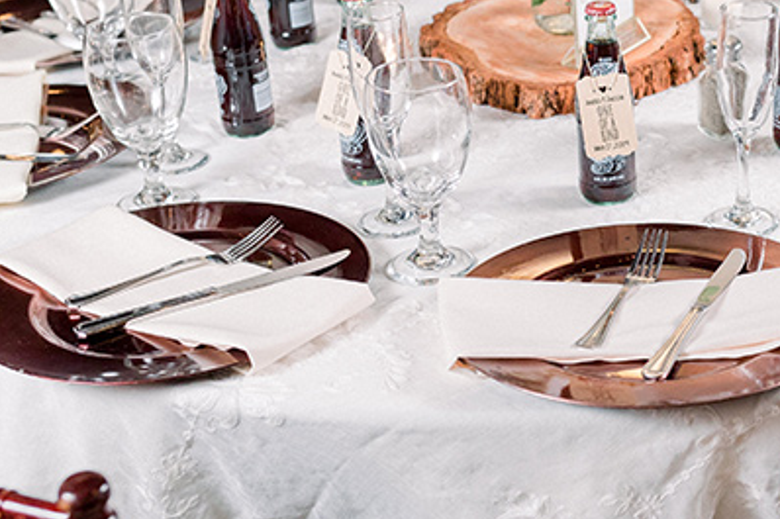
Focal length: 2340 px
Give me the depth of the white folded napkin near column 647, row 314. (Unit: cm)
189.8 cm

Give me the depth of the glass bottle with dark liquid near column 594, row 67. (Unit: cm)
211.9 cm

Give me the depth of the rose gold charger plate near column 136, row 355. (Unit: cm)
187.0 cm

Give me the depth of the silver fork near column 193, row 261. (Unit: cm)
198.8 cm

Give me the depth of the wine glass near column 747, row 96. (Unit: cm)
204.6 cm

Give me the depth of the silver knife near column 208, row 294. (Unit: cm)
192.5 cm

